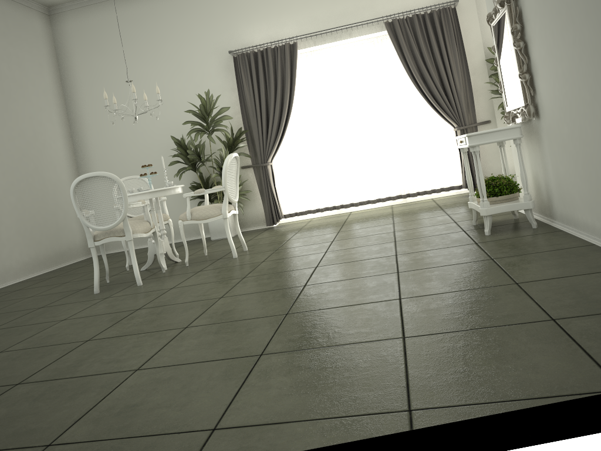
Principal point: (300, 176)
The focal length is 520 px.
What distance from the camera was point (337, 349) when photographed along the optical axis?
7.01 feet

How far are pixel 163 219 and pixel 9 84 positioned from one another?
319 centimetres

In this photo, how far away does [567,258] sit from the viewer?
2911 mm

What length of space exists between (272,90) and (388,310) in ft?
17.4

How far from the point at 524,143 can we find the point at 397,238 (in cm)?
136

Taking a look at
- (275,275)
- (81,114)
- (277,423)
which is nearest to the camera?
(277,423)

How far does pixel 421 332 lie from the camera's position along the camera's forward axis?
2.16 meters

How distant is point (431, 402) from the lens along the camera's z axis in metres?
1.55

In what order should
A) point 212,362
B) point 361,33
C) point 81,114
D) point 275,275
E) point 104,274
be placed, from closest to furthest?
point 212,362 < point 275,275 < point 104,274 < point 361,33 < point 81,114

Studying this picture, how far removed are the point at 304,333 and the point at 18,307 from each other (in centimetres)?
340

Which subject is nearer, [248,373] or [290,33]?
[248,373]

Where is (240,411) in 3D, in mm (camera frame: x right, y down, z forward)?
(-201, 783, 1728)

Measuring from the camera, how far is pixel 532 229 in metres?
3.92

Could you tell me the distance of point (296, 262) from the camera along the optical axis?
4342 millimetres

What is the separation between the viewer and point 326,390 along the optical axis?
177 cm

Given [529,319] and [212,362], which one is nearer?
[529,319]

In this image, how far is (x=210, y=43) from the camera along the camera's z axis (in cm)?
784

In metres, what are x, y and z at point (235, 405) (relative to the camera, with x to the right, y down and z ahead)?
(-0.22, 0.79, 1.78)

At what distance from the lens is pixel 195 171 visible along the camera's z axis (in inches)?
293

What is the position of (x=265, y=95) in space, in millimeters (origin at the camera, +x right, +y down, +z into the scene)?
(-506, -1173, 7501)

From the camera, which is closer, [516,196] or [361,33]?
[516,196]

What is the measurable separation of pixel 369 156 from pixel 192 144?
98.5 inches

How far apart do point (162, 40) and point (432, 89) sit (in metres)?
4.13
